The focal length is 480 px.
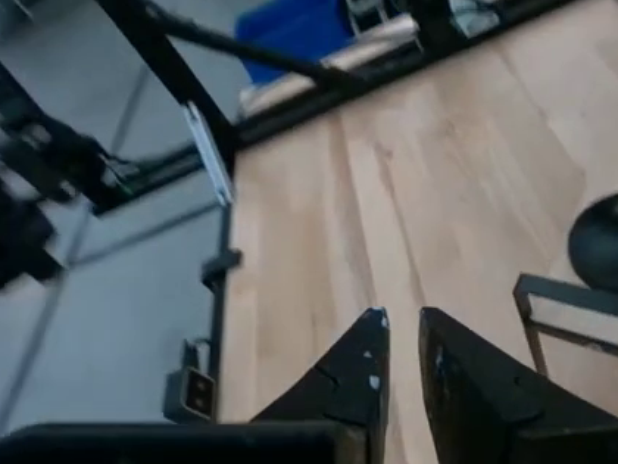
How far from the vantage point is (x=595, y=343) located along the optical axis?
8.62 inches

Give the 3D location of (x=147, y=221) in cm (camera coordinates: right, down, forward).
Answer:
(-86.7, -5.4, 267.3)

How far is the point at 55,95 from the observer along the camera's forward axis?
467.7 centimetres

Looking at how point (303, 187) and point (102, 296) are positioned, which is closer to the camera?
point (303, 187)

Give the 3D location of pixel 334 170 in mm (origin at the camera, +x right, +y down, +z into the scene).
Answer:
(36, -84, 652)

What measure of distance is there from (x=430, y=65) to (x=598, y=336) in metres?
0.57

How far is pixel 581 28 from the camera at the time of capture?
23.27 inches

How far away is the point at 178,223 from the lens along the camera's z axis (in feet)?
8.29

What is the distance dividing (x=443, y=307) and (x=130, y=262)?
7.524 feet

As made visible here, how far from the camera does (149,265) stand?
94.10 inches

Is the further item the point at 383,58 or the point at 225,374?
the point at 383,58

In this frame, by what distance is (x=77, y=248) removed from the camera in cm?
284.6

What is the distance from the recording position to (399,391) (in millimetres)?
404

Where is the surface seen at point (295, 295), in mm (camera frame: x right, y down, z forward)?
(-15, 71, 538)

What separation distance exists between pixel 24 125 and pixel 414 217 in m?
0.59

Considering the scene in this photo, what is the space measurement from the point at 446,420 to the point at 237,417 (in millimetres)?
428

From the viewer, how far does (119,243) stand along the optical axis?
8.703ft

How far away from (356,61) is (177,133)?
2.47 metres

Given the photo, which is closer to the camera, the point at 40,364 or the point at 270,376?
the point at 270,376

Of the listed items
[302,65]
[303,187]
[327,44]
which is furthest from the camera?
[327,44]

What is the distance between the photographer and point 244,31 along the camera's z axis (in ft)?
8.53

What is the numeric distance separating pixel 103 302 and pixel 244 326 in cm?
204.0

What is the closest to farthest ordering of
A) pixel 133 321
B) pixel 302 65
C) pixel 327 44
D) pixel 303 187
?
1. pixel 303 187
2. pixel 302 65
3. pixel 133 321
4. pixel 327 44
